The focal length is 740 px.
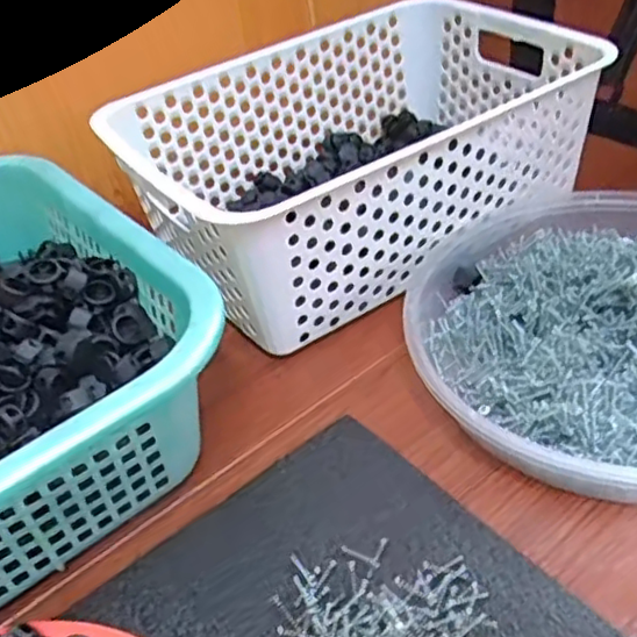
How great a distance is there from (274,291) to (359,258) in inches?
2.20

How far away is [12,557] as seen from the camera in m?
0.324

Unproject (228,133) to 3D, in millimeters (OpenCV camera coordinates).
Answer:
(-68, -140, 564)

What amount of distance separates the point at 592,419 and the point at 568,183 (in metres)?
0.228

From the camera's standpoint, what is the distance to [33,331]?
1.240 feet

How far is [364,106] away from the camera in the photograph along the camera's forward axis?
0.618 meters

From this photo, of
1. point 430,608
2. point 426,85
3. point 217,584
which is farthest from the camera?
point 426,85

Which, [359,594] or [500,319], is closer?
[359,594]

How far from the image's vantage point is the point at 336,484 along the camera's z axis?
369 mm

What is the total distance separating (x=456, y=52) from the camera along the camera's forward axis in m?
0.596

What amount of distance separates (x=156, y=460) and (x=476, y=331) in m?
0.197

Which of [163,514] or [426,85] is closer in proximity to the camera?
[163,514]

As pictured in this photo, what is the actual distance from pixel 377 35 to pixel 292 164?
123mm

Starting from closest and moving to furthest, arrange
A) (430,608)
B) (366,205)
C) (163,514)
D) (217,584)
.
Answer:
(430,608) → (217,584) → (163,514) → (366,205)

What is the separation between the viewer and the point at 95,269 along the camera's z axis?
0.408m

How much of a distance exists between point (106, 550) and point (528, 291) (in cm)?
27.3

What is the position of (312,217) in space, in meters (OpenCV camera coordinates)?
(-0.003, -0.054, 0.400)

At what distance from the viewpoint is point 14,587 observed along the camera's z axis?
0.336 meters

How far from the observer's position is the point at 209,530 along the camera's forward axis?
36.0 centimetres

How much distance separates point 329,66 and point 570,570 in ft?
1.382

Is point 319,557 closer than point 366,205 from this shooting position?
Yes

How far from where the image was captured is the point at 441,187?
444mm

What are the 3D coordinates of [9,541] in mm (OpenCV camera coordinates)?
(-132, 96, 316)
